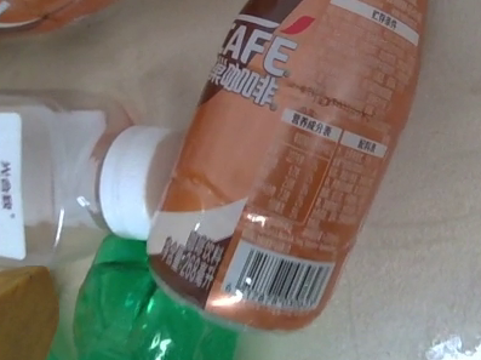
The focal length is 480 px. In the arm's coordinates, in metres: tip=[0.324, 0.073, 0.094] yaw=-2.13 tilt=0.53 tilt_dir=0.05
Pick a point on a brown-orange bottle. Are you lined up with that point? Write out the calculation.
Brown-orange bottle: pixel (304, 109)
Going straight down, the gripper lands at: (330, 247)
Offset right in the picture ≈ -0.005 m
Offset up in the picture ≈ 0.036 m
Picture right, in the arm's axes = (cos(yaw), sin(yaw)) = (cos(-2.13), sin(-2.13)) = (-0.531, -0.848)
Picture up, in the arm's axes = (-sin(yaw), cos(yaw)) = (0.848, -0.531)
Move = offset right × picture right + offset up × picture up = -0.005 × (-0.531, -0.848) + 0.036 × (0.848, -0.531) = (0.033, -0.015) m
Goal = tip + move = (0.324, 0.073) + (0.033, -0.015) = (0.357, 0.058) m
Distance to move = √(0.033² + (-0.015)²) = 0.036 m
Lined up (within 0.02 m)? 0.036 ≥ 0.02, so no
